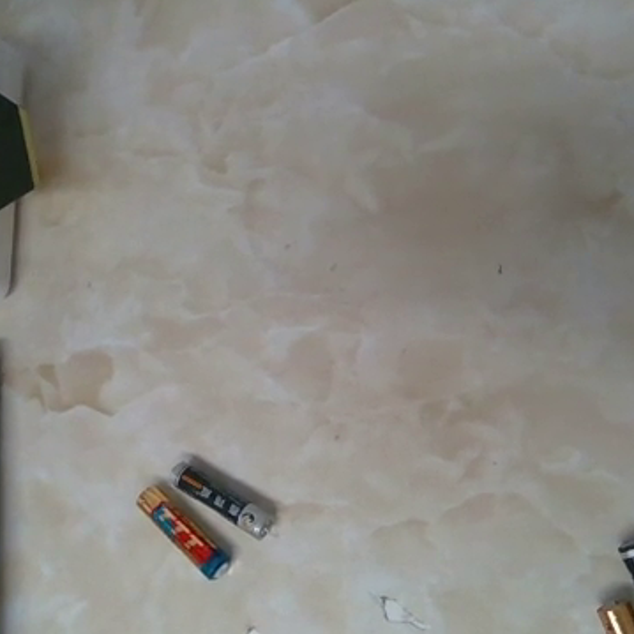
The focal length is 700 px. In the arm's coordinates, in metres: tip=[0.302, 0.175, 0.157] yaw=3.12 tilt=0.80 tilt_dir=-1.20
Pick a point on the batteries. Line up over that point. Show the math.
Batteries: at (184, 532)
Spot straight below the gripper: (491, 521)
Error right in the image ≈ -0.110 m
Error up in the image ≈ -0.004 m
Image right, in the arm's axes = (cos(yaw), sin(yaw)) = (cos(3.12), sin(3.12)) = (-1.000, 0.022)
Image up, in the arm's axes = (-sin(yaw), cos(yaw)) = (-0.022, -1.000)
Move = error right · image right + error up · image up = -0.110 · (-1.000, 0.022) + (-0.004) · (-0.022, -1.000) = (0.110, 0.002) m
Target = tip + move = (0.302, 0.175) + (0.110, 0.002) = (0.412, 0.177) m
Distance to move = √(0.110² + 0.002²) = 0.110 m
Lined up before moving (within 0.02 m)? 0.110 ≥ 0.02, so no
